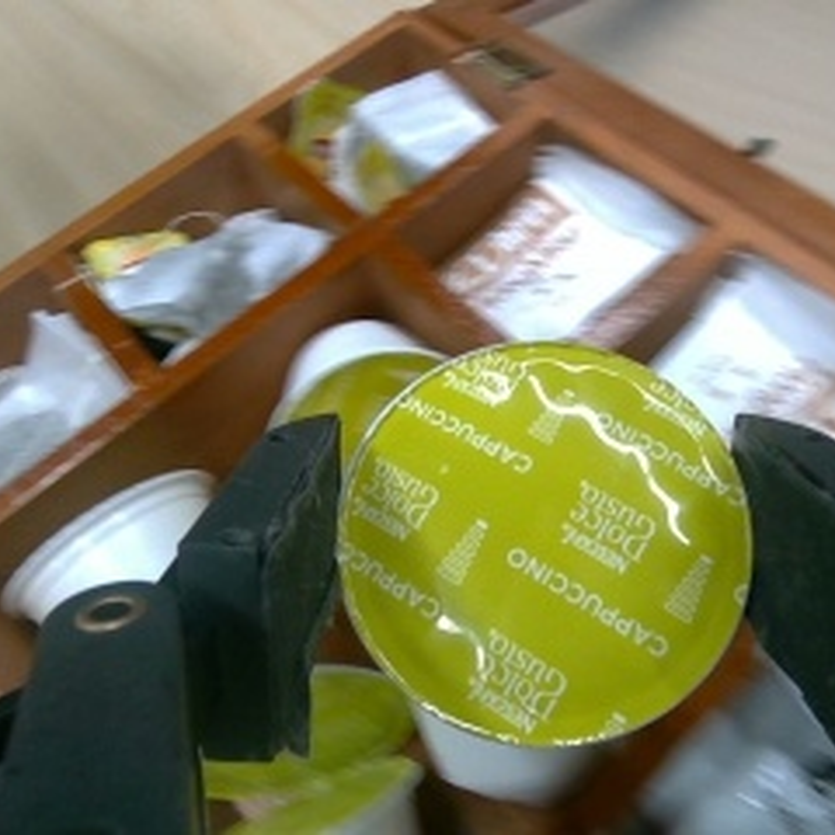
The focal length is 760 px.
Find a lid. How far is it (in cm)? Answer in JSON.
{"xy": [544, 537], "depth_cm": 8.9}
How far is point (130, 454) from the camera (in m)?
0.177
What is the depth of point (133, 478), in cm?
18.1
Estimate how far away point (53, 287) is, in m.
0.200
